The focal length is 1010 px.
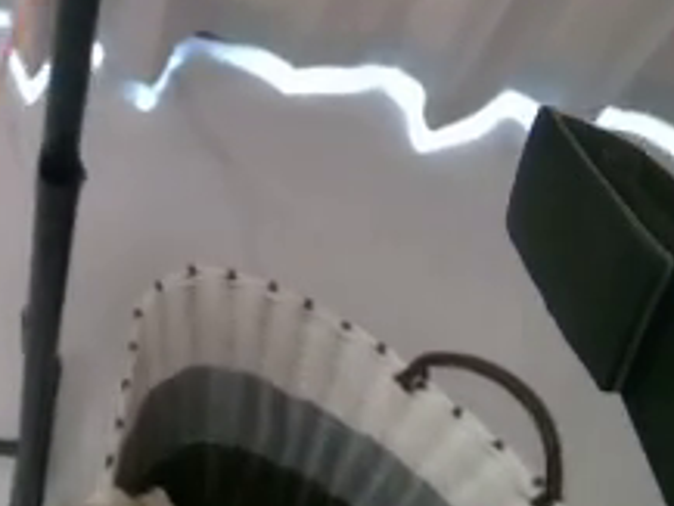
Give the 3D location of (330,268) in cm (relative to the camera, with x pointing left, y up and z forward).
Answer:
(1.5, -2.0, 142.3)

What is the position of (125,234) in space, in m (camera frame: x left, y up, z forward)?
(0.284, 0.024, 1.347)

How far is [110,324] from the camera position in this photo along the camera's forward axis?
128.3 cm

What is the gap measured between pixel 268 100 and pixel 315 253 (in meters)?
0.26

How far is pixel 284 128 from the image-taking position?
4.956 ft

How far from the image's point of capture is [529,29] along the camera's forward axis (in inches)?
58.07

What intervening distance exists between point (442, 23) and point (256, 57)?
27.3 centimetres

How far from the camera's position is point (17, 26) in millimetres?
1395

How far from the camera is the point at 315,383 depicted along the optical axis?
94.4 cm

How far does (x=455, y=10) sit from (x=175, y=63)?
40.2 cm

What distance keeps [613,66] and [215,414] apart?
0.84 meters

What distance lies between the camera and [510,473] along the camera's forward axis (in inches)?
33.21

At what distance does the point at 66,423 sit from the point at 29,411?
0.39 m

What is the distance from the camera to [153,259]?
4.415ft

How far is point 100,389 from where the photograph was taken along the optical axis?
4.057ft

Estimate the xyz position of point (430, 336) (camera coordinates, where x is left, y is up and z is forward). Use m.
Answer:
(-0.112, -0.108, 1.421)

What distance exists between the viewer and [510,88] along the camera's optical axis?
5.227ft
